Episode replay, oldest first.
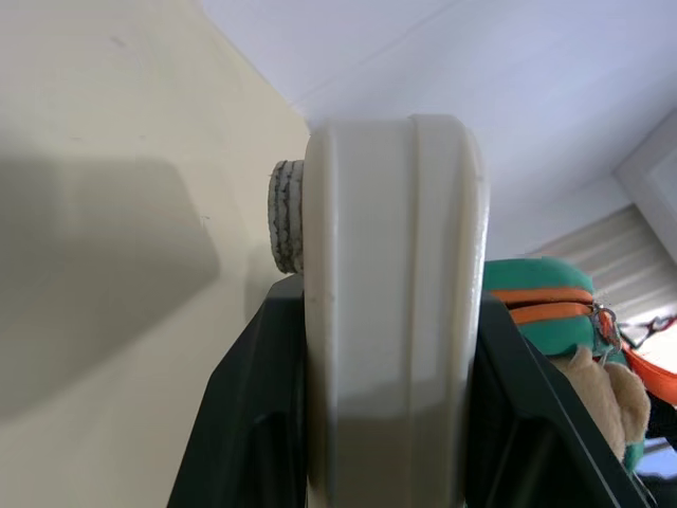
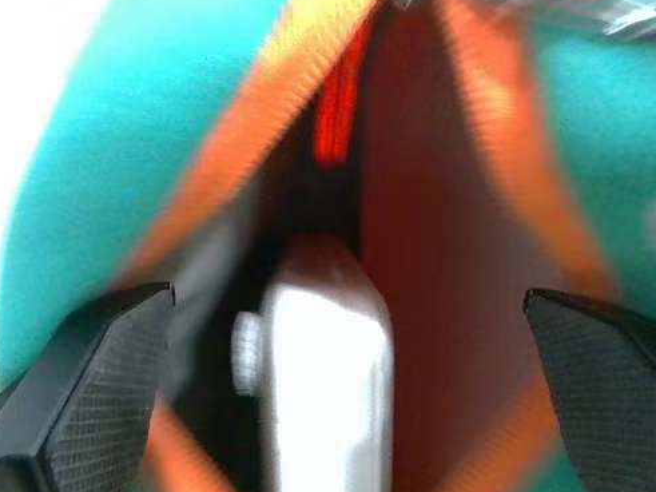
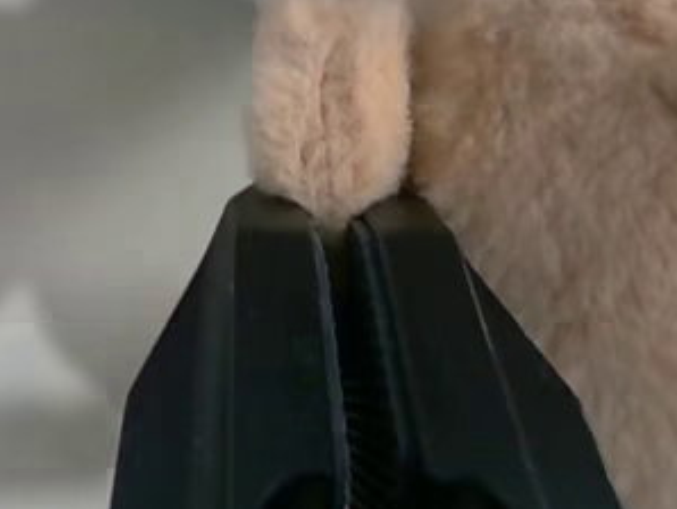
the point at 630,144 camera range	9cm
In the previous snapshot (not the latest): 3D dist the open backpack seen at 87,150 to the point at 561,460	9cm
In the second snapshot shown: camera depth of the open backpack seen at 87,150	8cm
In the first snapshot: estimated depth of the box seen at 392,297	6cm
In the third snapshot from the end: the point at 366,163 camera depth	6cm
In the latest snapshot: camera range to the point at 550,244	9cm
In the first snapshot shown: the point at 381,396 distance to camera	6cm
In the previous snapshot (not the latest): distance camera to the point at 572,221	9cm
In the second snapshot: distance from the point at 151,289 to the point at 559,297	7cm
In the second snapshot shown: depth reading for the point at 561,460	9cm
